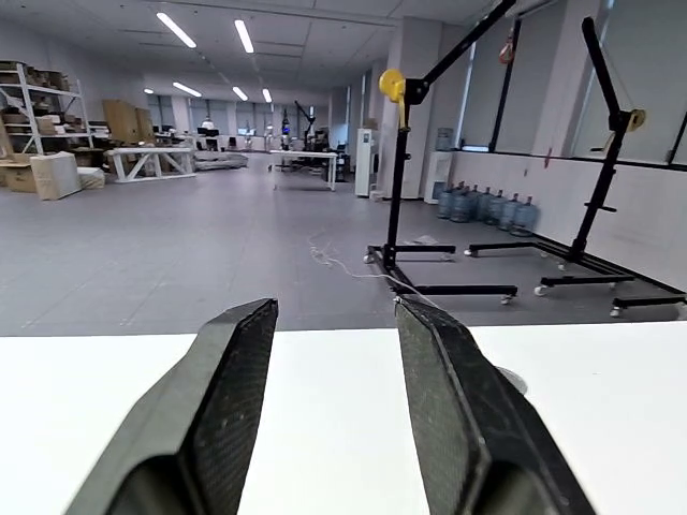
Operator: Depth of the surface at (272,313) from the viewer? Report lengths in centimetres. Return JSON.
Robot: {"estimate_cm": 9.1}
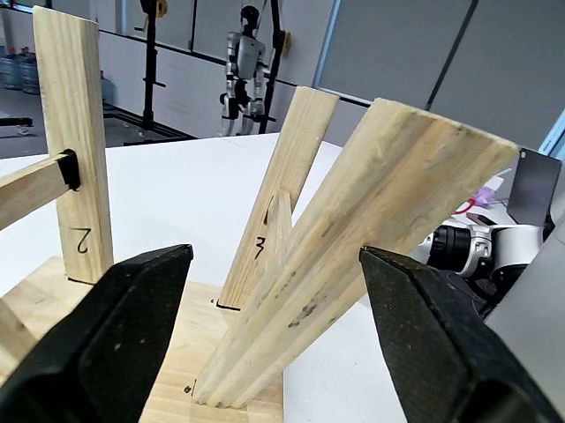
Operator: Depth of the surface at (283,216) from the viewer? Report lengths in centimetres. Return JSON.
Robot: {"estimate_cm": 17.1}
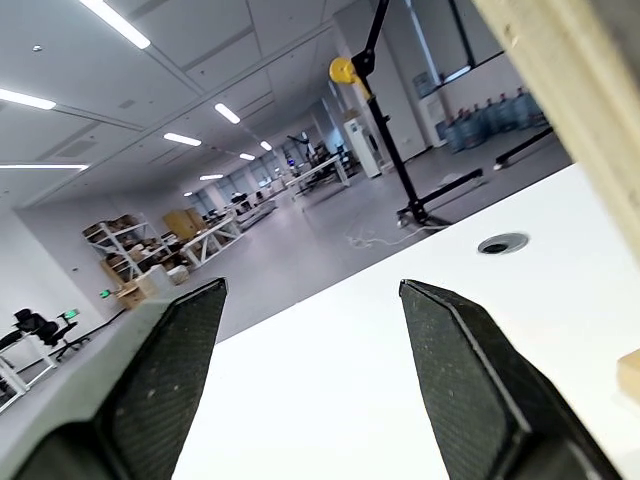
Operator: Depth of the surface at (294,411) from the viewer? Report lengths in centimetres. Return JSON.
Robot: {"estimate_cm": 31.7}
